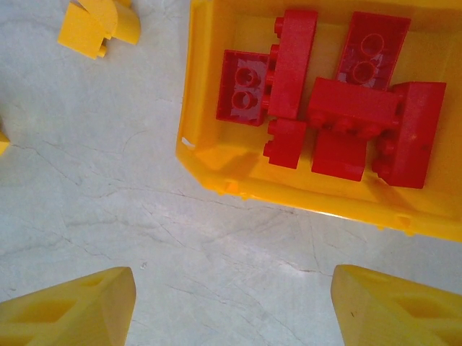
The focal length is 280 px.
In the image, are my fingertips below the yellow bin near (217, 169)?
yes

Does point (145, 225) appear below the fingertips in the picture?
no

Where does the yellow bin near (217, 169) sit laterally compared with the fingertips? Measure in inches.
0.3 inches left

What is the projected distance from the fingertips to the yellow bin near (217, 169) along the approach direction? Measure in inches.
approx. 3.4 inches

